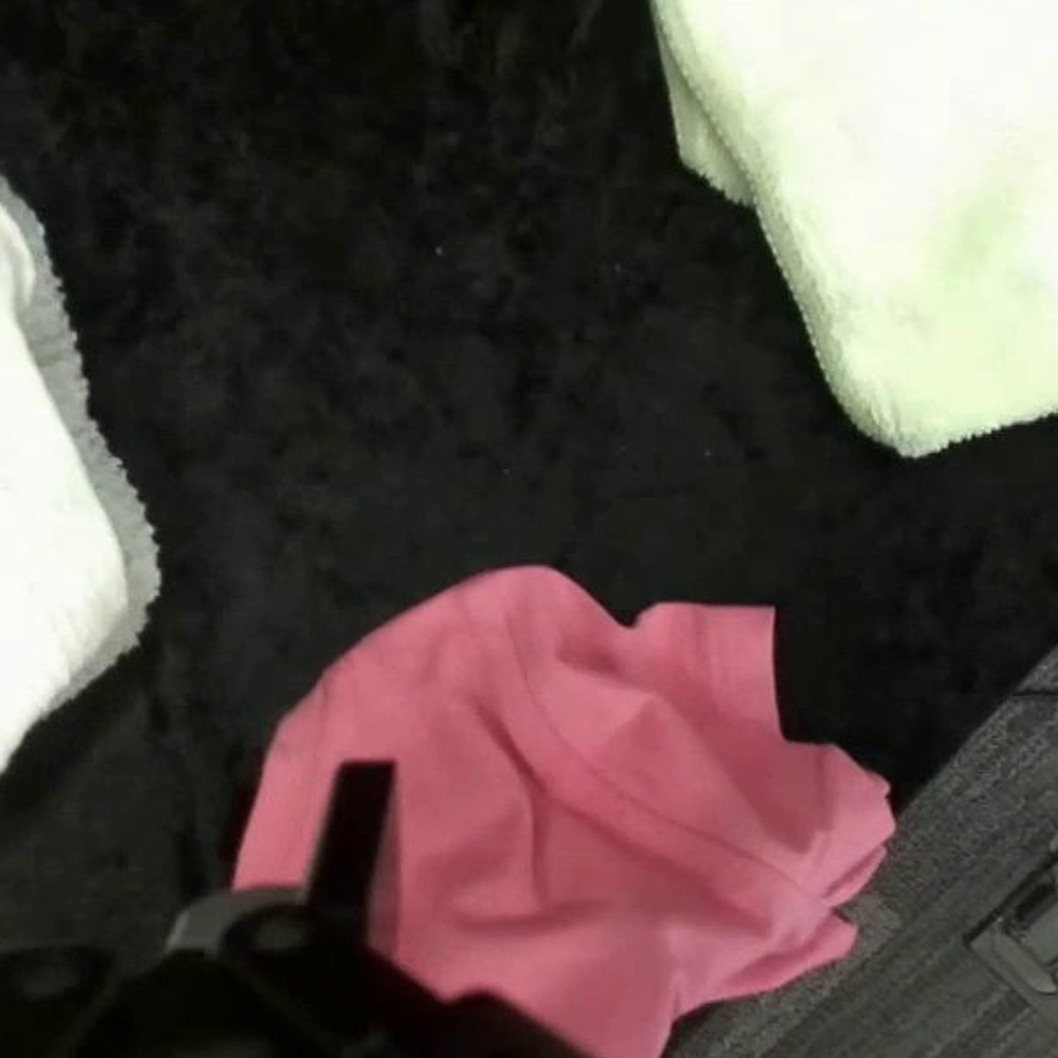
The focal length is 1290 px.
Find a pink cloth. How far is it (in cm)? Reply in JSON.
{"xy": [644, 840], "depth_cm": 28.2}
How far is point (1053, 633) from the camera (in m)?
0.331
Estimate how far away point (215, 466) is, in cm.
30.2
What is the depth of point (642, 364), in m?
0.305
